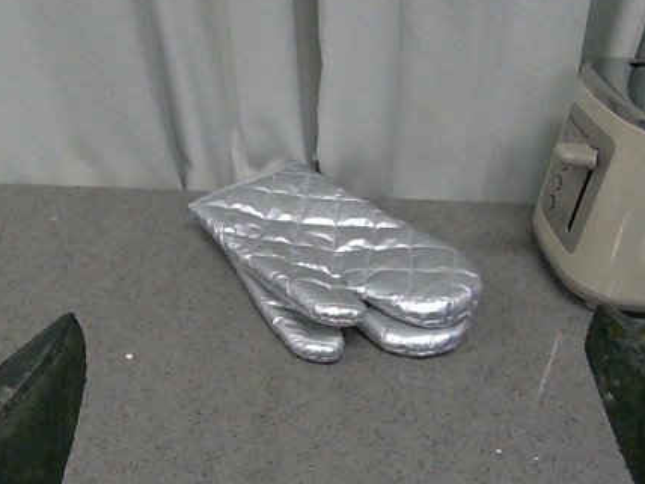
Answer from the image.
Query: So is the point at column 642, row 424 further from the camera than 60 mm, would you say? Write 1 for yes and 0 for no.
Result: 1
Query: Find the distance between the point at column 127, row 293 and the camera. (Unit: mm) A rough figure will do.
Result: 527 mm
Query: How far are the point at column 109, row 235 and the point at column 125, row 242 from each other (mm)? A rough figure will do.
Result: 22 mm
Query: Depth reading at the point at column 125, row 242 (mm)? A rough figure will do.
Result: 589 mm
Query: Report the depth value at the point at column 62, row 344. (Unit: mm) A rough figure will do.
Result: 86 mm
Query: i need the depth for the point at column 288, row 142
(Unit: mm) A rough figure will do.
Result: 648 mm
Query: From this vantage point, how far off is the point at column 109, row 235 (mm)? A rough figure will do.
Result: 597 mm
